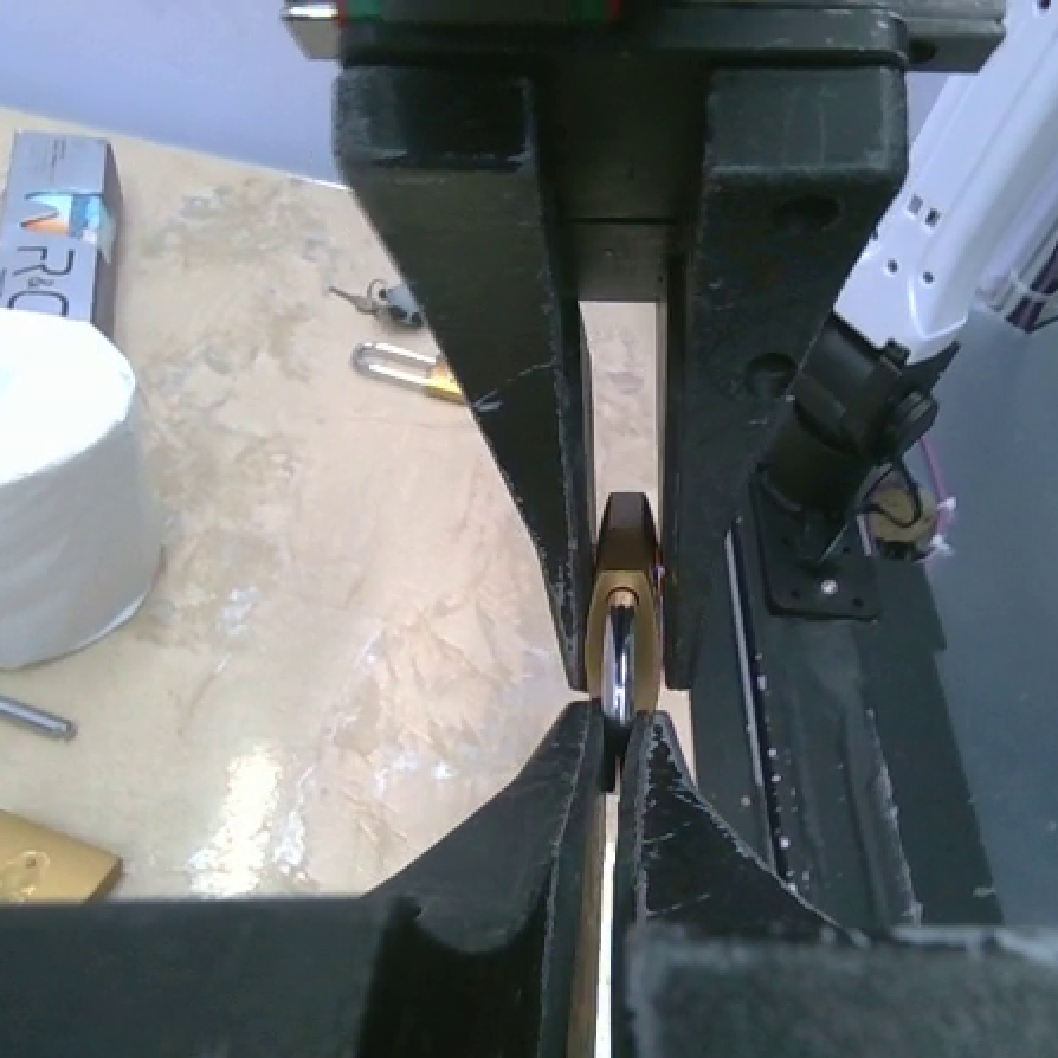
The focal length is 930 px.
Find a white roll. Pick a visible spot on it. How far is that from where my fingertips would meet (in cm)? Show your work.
Where the fingertips would meet: pixel (617, 728), depth ~ 14.8 cm
White roll: pixel (3, 486), depth ~ 32.1 cm
Ahead = object depth - fingertip depth = 32.1 - 14.8 = 17.3 cm
Right of the fingertips ~ -22.6 cm
Down from the fingertips ~ -5.6 cm
Total distance = sqrt(ahead**2 + right**2 + down**2) = sqrt(17.3**2 + (-22.6)**2 + (-5.6)**2) = 29.0 cm
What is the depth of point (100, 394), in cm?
35.2
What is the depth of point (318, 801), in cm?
39.5
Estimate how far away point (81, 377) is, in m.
0.352
